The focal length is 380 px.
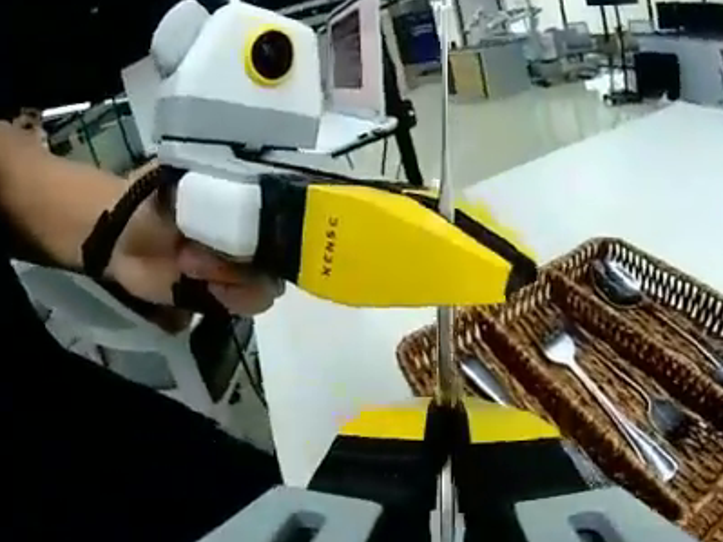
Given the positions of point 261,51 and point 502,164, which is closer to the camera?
point 261,51

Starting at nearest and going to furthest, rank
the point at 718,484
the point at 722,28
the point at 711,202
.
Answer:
the point at 718,484 < the point at 711,202 < the point at 722,28

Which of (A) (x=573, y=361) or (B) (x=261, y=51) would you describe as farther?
(A) (x=573, y=361)

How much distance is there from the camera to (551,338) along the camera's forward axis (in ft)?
1.015

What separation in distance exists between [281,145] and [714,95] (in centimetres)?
454.2

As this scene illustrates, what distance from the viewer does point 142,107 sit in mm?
5046

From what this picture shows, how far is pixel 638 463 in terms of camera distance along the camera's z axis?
162 millimetres

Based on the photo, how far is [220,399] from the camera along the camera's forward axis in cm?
87.8

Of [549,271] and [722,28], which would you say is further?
[722,28]

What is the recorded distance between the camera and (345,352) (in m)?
0.411

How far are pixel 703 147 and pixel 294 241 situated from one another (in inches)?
33.59

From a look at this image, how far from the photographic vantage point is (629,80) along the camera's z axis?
3253 millimetres

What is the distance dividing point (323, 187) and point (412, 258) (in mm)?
28

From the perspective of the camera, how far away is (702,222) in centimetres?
36.1

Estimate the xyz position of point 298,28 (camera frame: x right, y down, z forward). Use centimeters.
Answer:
(-3.5, -11.2, 15.3)

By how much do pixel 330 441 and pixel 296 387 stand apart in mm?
86

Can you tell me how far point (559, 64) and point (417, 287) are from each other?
18.598 feet

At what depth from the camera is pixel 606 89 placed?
3536 mm

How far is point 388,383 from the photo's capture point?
0.356m

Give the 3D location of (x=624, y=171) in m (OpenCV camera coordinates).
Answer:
(0.453, -0.171, 0.538)

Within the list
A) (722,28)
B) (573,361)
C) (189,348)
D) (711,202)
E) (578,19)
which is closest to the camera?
(573,361)

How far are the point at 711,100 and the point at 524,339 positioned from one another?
437.8cm

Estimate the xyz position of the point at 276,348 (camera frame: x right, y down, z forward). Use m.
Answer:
(-0.105, 0.094, 0.453)
